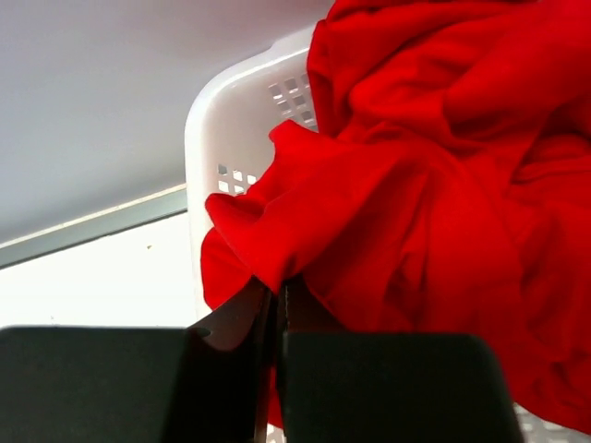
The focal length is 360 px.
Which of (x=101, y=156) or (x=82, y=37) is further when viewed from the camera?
(x=101, y=156)

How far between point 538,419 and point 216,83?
27.5 cm

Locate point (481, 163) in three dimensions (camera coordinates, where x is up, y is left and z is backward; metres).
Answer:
(0.030, -0.087, -0.168)

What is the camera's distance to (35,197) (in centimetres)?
32.0

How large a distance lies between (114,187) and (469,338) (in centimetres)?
34.9

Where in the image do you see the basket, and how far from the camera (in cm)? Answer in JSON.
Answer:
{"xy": [242, 125], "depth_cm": 21.7}

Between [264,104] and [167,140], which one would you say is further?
[167,140]

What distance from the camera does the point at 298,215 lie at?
119 mm

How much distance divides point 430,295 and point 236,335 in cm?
11.0

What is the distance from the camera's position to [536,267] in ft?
0.56

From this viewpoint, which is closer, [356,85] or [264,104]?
[356,85]

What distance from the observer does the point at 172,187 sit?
344 mm

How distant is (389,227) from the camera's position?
144 millimetres

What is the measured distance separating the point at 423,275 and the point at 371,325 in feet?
0.11

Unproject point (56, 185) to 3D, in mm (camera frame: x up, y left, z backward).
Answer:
(35, 206, -309)

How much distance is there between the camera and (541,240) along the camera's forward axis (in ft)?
0.55

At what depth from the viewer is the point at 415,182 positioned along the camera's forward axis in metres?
0.15

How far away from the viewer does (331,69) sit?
0.591 ft
